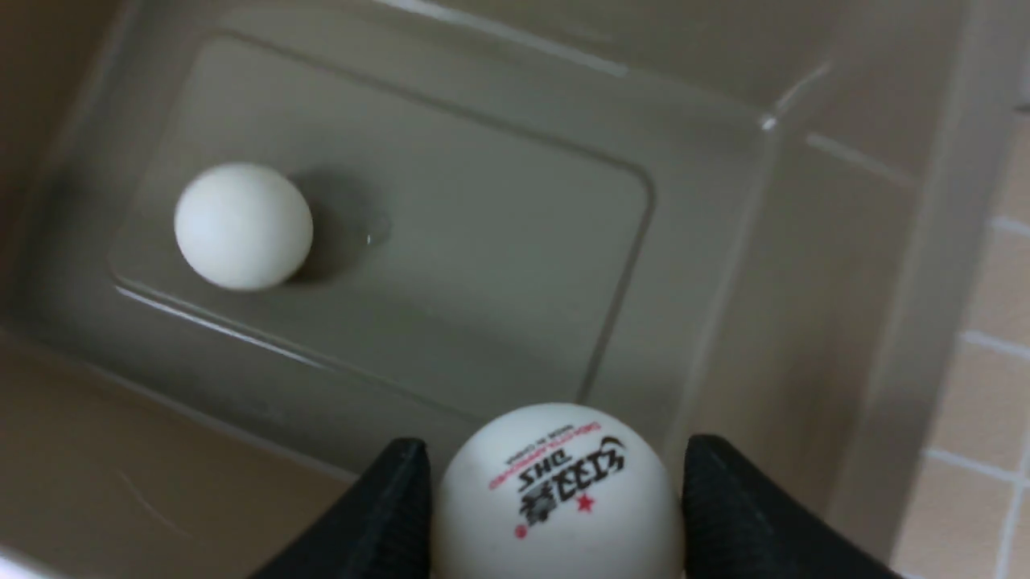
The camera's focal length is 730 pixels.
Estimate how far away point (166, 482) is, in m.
0.20
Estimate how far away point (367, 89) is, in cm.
25.8
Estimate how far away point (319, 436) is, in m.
0.24
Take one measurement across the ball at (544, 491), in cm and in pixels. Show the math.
Actual span: about 3.6 cm
Endpoints: (438, 491), (674, 491)
Span in pixels = 674 - 438 = 236 px
